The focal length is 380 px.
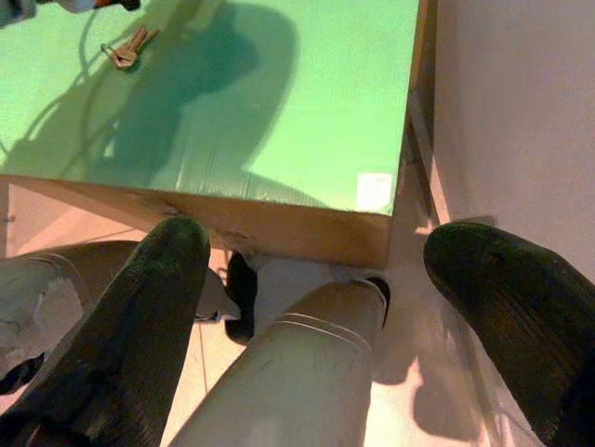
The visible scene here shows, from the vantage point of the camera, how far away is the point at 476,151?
0.388 metres

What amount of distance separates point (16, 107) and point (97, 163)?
12.8cm

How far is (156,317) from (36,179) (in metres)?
0.369

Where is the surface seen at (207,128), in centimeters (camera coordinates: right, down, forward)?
(-7.6, -7.5, 31.6)

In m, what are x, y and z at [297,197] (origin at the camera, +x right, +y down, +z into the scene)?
(-0.001, -0.016, 0.280)

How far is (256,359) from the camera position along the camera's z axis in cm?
19.2

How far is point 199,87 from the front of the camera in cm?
32.9

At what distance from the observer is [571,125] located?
208mm

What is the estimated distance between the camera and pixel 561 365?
0.209ft

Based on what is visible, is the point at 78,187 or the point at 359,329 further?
the point at 78,187

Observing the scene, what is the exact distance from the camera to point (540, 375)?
0.224 feet

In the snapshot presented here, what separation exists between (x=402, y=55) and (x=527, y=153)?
0.116m

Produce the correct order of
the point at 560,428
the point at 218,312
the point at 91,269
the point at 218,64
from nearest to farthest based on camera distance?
the point at 560,428 < the point at 218,64 < the point at 91,269 < the point at 218,312

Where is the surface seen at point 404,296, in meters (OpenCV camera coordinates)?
(0.190, 0.138, 0.670)

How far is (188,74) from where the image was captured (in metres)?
0.336

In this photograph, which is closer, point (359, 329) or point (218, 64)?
point (359, 329)

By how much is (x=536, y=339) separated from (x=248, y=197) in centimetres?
24.1

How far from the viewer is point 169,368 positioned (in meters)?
0.075

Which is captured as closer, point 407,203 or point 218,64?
point 218,64

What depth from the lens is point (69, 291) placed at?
0.355 metres

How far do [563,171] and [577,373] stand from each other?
0.666 feet

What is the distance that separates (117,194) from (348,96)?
0.239m

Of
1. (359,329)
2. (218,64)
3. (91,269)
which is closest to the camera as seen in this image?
(359,329)
